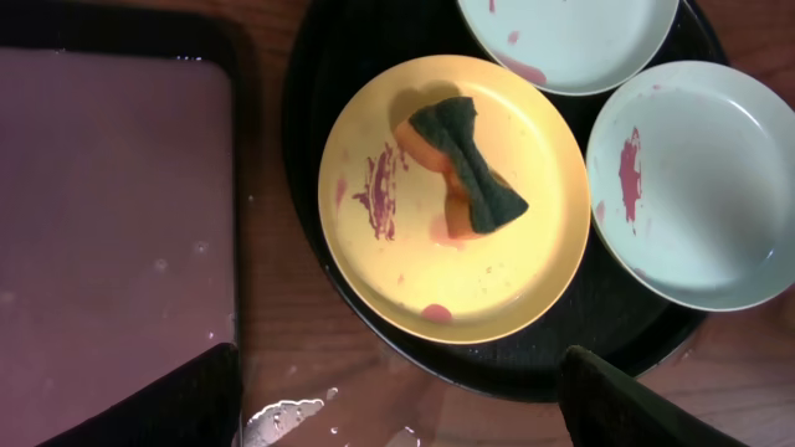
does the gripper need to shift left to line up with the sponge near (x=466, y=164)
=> No.
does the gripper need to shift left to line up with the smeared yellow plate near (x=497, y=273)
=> No.
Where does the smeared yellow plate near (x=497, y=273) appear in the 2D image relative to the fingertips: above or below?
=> Above.
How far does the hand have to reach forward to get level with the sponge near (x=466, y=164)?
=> Roughly 16.1 cm.
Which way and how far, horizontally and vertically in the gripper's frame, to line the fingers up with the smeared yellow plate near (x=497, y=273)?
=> Right 6.6 cm, down 7.8 cm.
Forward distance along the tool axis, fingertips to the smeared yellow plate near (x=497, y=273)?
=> Roughly 15.9 cm.
